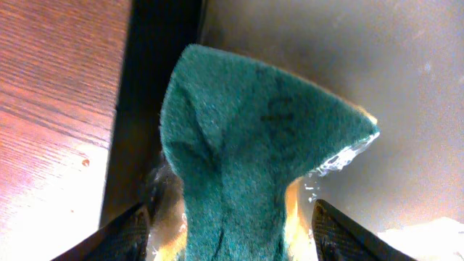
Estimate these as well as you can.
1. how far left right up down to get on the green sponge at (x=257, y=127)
right: 9 millimetres, up: 38 millimetres
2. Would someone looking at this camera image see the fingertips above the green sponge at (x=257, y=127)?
no
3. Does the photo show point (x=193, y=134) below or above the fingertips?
above
